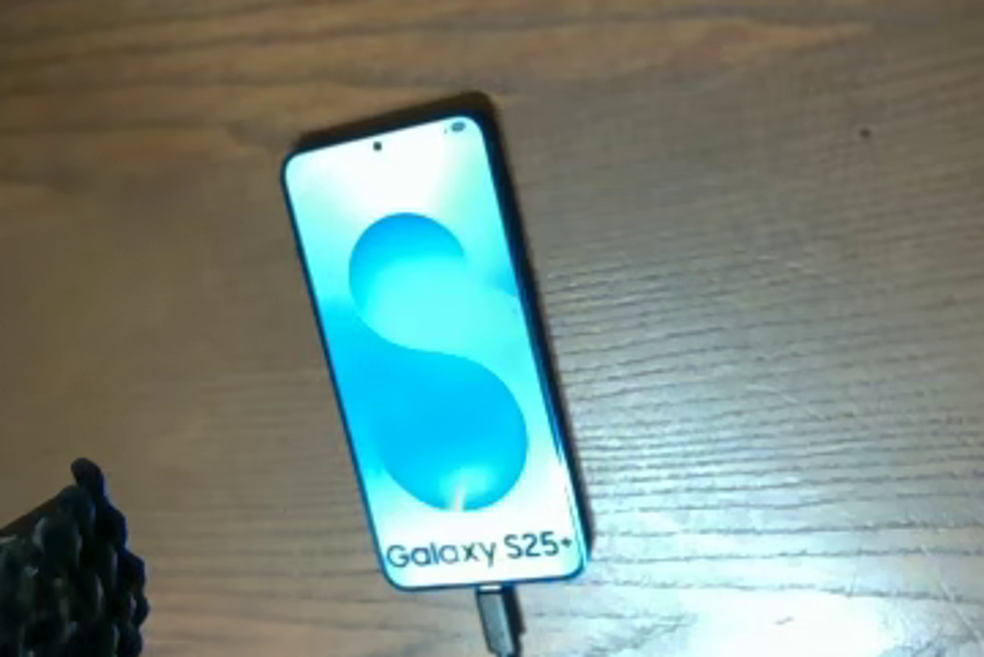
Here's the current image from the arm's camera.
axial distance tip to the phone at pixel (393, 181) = 191 mm
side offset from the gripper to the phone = Left: 48 mm
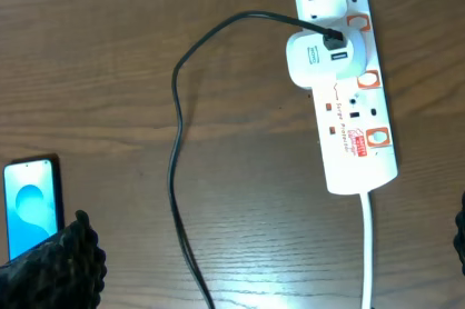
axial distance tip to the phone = 277 mm
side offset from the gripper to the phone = Left: 278 mm
